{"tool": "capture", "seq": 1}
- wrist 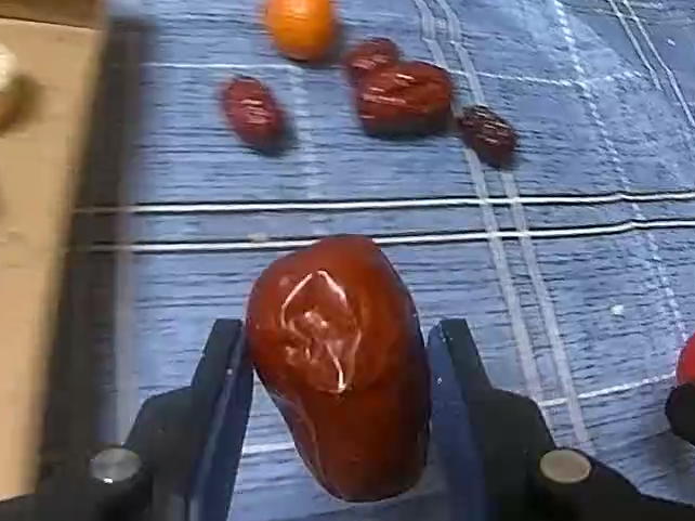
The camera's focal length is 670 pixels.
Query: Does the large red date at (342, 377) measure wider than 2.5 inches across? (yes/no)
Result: no
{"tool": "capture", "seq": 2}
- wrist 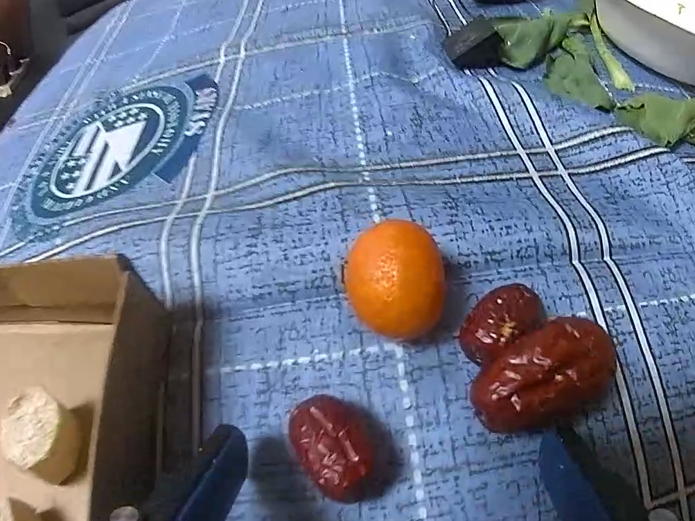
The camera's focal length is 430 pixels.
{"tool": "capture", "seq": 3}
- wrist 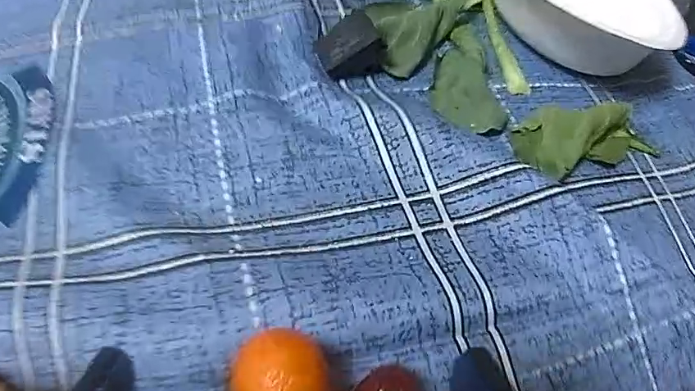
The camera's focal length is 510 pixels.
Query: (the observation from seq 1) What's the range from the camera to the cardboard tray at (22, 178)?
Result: 8.4 inches
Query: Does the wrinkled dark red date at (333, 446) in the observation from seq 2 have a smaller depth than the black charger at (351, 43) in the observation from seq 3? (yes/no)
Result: yes
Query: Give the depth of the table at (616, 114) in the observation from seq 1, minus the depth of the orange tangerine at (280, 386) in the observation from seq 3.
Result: 7.3 inches
